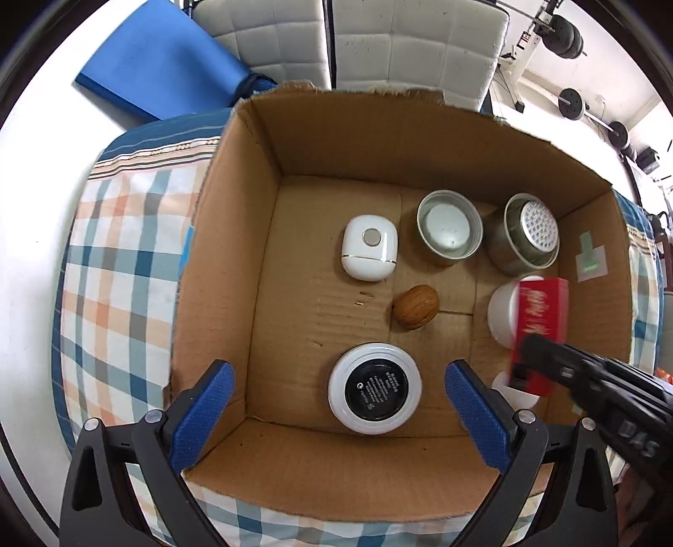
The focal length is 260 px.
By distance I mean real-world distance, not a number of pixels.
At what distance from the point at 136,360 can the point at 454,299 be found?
0.341m

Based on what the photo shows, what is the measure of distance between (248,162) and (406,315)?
164 mm

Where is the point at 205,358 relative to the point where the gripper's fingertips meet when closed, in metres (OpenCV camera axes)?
(-0.082, 0.010, 0.011)

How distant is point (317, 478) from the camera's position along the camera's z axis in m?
0.131

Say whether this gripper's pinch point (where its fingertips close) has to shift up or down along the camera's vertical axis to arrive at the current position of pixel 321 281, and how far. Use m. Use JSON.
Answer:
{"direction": "up", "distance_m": 0.039}

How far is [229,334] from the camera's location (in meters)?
0.173

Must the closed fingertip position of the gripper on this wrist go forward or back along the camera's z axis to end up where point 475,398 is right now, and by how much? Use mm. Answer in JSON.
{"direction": "back", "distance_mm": 53}

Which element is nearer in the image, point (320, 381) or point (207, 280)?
point (207, 280)

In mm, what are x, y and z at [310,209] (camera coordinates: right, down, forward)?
(-26, -71, 228)

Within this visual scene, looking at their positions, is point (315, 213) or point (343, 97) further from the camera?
point (315, 213)

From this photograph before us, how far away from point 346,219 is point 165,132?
0.305 meters

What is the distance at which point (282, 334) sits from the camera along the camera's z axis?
21.4cm

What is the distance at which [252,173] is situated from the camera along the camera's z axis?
6.79 inches

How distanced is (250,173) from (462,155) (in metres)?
0.164

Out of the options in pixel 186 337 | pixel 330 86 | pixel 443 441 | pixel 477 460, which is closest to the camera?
pixel 186 337

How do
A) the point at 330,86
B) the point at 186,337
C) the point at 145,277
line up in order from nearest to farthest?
the point at 186,337 < the point at 145,277 < the point at 330,86

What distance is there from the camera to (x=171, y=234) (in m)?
0.236

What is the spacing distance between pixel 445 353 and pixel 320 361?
11.0 centimetres

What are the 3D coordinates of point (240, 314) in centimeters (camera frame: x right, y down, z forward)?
(-7.5, 2.1, 18.9)

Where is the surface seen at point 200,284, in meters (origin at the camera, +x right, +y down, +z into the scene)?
(-0.078, -0.001, 0.132)

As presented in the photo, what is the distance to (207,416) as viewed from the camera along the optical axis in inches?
3.09

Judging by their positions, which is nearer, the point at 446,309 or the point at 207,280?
the point at 207,280

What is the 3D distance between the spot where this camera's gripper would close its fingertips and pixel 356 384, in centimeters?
6.1

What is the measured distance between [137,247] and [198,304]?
19.7 centimetres

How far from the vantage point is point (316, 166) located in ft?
0.716

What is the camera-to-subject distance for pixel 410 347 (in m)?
0.213

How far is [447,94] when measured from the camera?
1.548 feet
